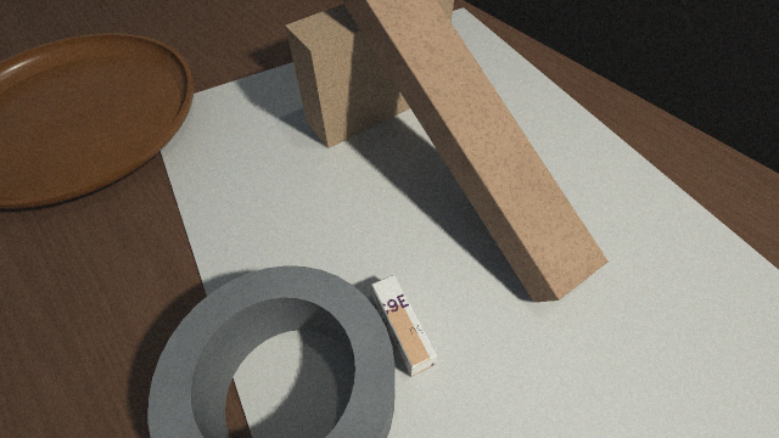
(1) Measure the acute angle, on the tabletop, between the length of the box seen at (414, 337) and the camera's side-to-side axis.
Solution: Approximately 65 deg
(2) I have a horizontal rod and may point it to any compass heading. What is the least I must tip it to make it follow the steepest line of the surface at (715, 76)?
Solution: Approximately 90 deg
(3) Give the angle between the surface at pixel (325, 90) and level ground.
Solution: Approximately 90 deg
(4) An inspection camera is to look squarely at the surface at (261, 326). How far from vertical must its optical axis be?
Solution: Approximately 90 deg
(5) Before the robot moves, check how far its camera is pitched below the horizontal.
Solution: Approximately 55 deg
